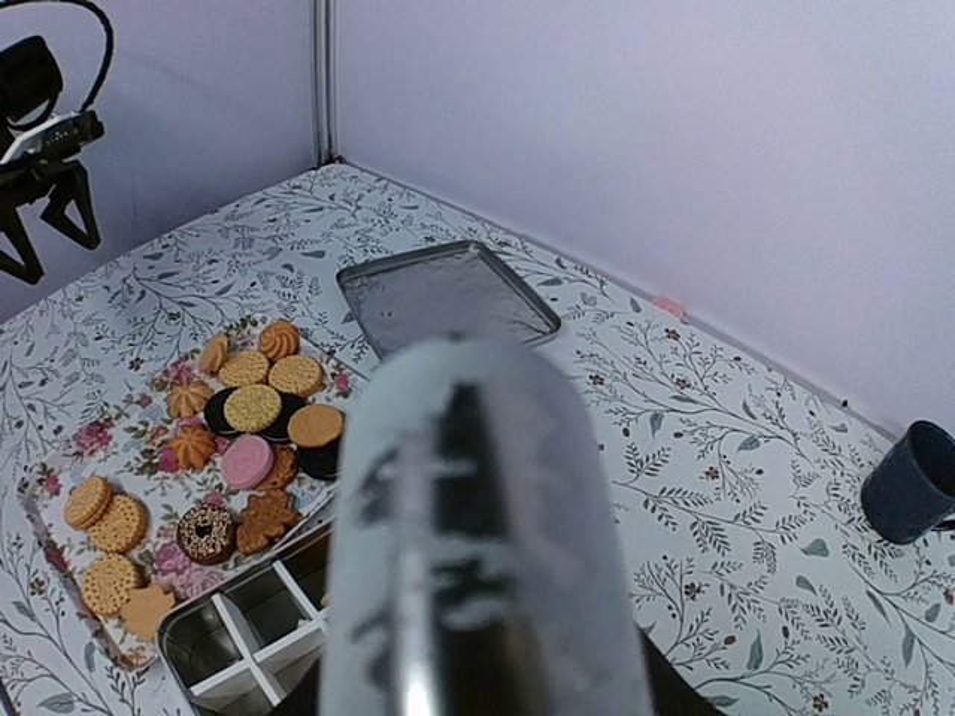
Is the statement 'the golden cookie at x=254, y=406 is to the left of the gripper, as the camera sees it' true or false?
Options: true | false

true

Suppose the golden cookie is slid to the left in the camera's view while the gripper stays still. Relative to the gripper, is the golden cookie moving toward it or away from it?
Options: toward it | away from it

away from it

